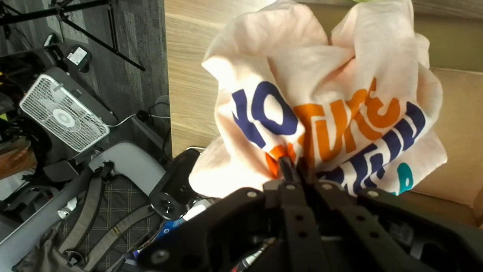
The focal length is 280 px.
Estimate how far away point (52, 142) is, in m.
2.453
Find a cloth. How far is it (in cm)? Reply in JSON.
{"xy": [327, 100], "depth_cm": 16.5}
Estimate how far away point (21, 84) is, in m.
2.012
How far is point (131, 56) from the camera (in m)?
1.656
